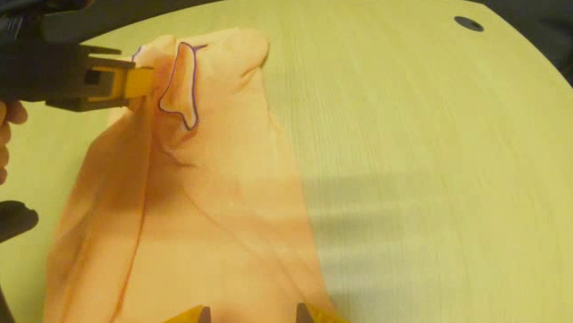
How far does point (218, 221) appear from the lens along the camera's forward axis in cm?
20.6

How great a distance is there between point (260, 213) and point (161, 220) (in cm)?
8.2

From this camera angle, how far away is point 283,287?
17.4 cm

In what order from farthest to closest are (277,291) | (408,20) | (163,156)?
(408,20)
(163,156)
(277,291)

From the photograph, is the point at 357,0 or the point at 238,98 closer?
the point at 238,98

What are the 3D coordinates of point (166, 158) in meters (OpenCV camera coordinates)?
(-0.107, -0.004, 0.242)

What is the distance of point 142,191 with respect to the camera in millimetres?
222

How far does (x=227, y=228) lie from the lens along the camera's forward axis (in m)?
0.202

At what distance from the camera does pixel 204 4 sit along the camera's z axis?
477 mm

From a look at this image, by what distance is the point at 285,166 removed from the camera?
0.231m

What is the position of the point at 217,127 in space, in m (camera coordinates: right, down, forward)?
(-0.063, -0.036, 0.257)

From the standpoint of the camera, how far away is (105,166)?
0.242m

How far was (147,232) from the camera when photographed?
0.666ft

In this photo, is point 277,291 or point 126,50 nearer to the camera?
point 277,291

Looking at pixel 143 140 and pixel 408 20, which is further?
pixel 408 20

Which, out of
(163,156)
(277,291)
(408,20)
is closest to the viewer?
(277,291)

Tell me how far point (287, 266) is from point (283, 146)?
11.3cm

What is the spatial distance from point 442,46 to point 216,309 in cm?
44.6

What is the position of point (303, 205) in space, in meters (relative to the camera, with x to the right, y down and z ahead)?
(0.013, 0.037, 0.212)

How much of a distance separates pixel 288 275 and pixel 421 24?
450 millimetres

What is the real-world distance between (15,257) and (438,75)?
0.559 meters

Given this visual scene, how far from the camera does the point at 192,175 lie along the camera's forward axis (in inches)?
9.06

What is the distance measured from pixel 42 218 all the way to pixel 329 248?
0.304 m
